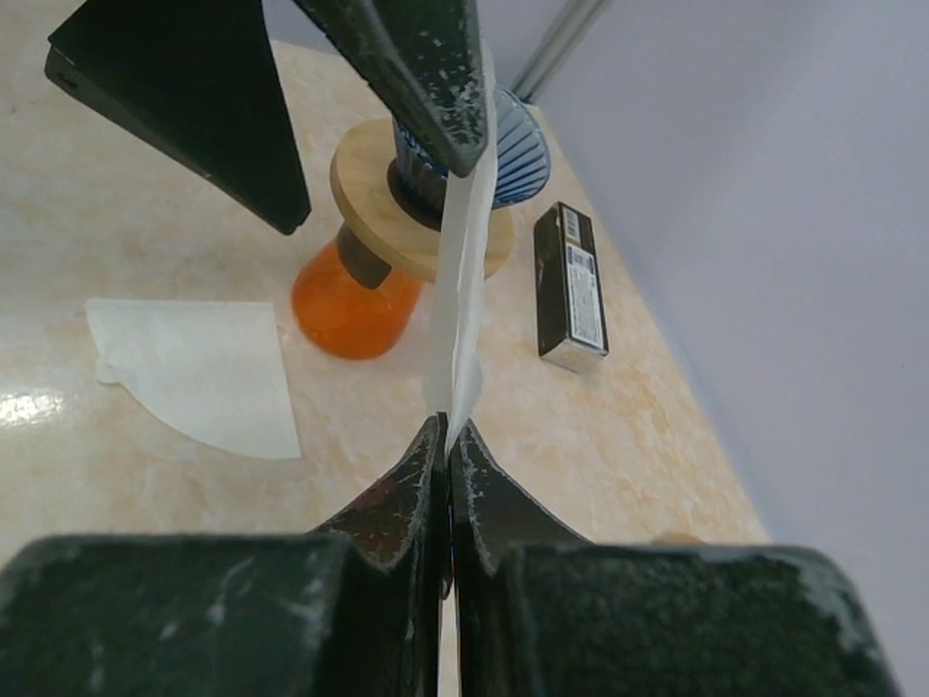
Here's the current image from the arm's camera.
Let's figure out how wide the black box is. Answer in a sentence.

A grasp on the black box requires a jaw opening of about 6.4 cm.

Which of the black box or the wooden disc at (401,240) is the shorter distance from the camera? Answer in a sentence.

Of the wooden disc at (401,240) and the black box, the one nearer the lens is the wooden disc.

